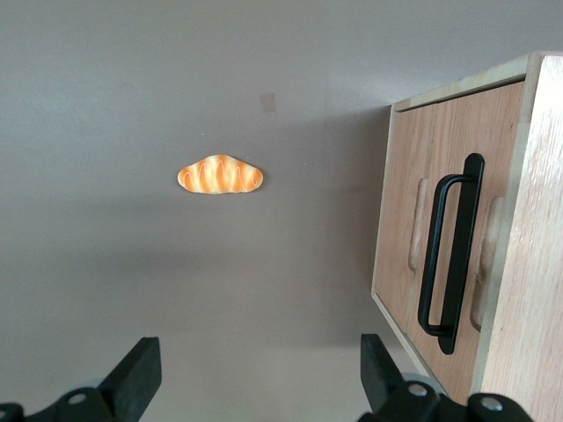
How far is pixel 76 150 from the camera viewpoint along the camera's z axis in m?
0.563

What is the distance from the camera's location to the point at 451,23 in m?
0.538

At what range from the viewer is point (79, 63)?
53.7cm

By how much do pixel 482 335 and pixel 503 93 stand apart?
0.674 feet

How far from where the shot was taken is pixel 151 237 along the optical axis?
0.595m

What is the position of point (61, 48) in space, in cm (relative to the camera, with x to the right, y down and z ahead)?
(-35.0, -26.3, 53.2)

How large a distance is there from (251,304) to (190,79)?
15.68 inches

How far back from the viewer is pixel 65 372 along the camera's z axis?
0.640 meters

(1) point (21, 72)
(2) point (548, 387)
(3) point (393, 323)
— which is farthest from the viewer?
(1) point (21, 72)

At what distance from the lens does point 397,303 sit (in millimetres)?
494

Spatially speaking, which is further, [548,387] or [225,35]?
[225,35]

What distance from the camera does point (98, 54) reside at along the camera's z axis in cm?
53.5

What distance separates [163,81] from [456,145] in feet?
1.453

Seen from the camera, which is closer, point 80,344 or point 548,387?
point 548,387

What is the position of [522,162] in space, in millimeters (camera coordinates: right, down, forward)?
(178, -40, 252)

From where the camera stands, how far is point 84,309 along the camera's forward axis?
617 millimetres

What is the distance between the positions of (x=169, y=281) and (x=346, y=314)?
12.85 inches
